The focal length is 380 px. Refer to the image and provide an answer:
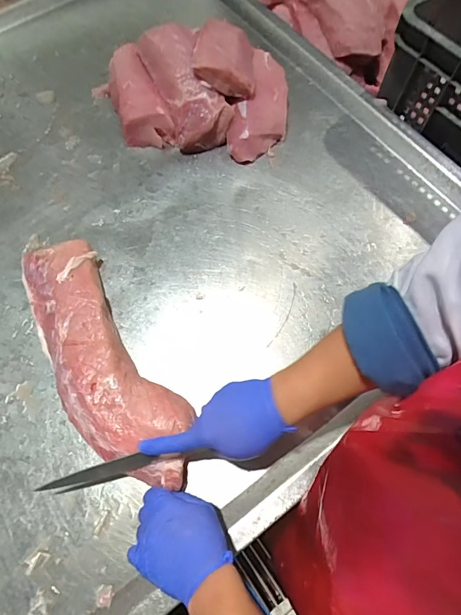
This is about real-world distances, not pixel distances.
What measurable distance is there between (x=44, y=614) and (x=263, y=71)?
88.5 cm

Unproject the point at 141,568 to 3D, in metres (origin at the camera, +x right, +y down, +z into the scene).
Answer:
(-0.098, 0.286, 0.417)

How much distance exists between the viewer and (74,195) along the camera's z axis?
2.237 feet

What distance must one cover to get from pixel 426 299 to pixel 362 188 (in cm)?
39.8

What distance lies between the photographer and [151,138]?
0.70 m

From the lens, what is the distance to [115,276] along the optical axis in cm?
62.4

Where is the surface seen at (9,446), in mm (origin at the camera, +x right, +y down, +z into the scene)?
(-313, 196, 538)

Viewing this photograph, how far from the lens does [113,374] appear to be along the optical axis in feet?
1.71

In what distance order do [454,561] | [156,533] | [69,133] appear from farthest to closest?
[69,133] → [156,533] → [454,561]

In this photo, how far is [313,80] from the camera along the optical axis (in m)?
0.76

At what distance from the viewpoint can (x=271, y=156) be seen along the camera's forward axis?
70.0cm

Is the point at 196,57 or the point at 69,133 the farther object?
the point at 69,133

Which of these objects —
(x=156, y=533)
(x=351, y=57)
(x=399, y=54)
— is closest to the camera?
(x=156, y=533)

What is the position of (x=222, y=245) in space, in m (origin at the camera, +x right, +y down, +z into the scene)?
(-0.014, -0.105, 0.641)

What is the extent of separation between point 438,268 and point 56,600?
0.57 meters

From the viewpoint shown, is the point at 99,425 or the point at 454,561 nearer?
the point at 454,561

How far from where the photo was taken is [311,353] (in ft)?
1.33

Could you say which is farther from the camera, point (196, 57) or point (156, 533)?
point (196, 57)

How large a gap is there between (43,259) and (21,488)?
0.33m

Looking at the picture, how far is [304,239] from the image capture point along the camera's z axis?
64.2 cm

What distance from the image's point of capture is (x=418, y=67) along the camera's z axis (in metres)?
0.63

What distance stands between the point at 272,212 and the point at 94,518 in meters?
0.53

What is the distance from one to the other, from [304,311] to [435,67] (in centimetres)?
45.1
